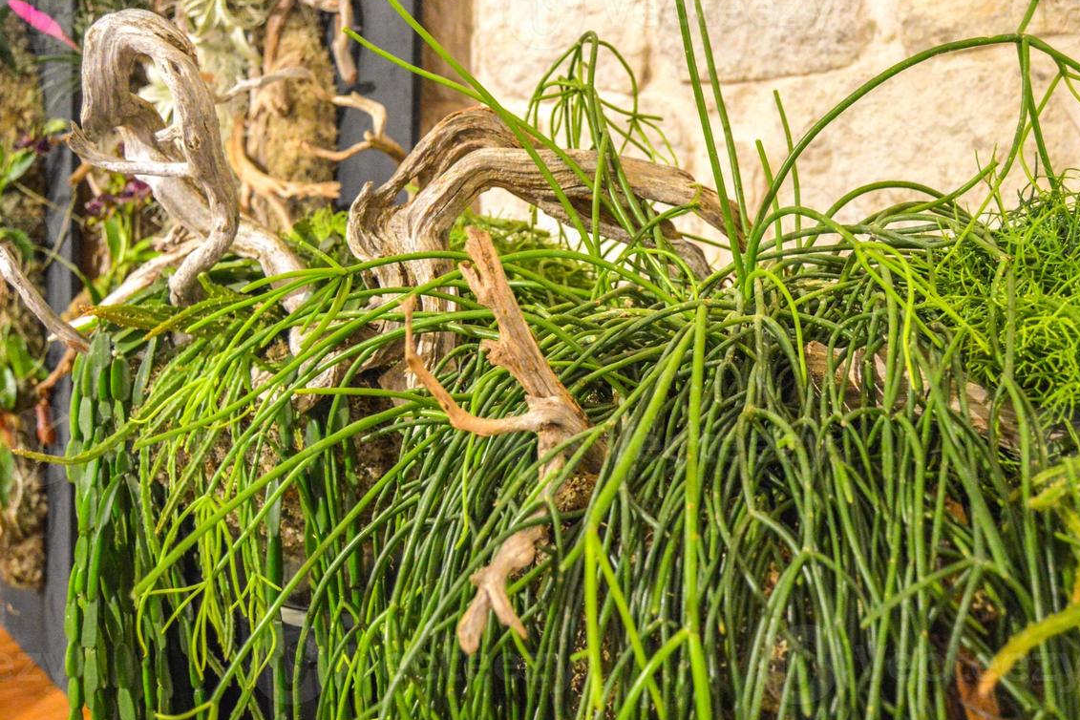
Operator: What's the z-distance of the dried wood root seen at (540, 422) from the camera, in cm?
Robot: It's 67.2 cm away.
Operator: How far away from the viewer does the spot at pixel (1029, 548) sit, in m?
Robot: The depth is 0.592 m.
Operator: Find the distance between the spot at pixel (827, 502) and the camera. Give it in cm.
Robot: It's 62.4 cm away.
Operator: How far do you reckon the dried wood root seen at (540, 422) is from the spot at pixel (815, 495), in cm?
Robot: That's roughly 16.8 cm.
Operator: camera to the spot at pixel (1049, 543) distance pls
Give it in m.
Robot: 0.596 m or so.
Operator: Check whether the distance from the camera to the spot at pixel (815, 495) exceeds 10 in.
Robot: yes
